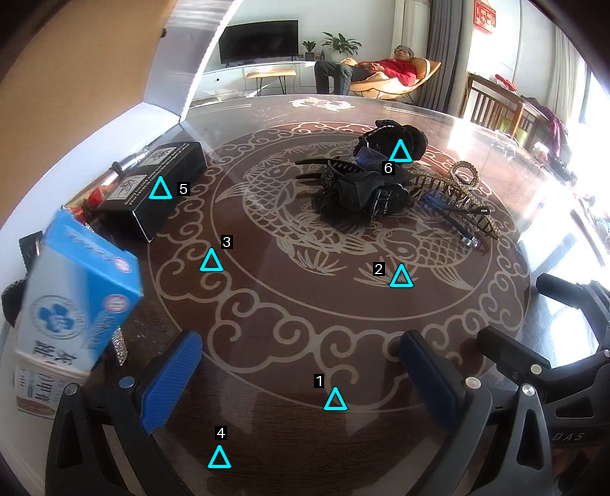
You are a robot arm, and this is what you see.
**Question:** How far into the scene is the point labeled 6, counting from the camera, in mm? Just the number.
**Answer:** 182

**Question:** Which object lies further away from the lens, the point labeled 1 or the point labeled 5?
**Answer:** point labeled 5

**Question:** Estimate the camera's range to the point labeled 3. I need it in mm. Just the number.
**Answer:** 145

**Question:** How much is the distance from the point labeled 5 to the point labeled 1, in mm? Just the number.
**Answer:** 180

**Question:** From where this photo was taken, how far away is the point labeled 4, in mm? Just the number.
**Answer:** 78

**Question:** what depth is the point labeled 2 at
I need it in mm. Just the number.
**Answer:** 137

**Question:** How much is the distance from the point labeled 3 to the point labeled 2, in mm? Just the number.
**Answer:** 121

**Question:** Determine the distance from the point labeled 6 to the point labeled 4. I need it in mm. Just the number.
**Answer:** 256

